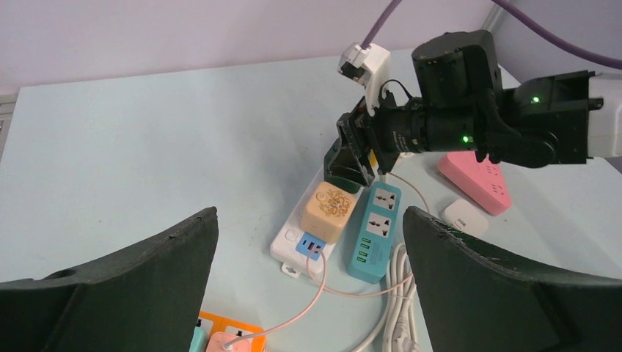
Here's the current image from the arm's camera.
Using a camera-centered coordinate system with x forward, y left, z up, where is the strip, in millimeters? (432, 27, -95)
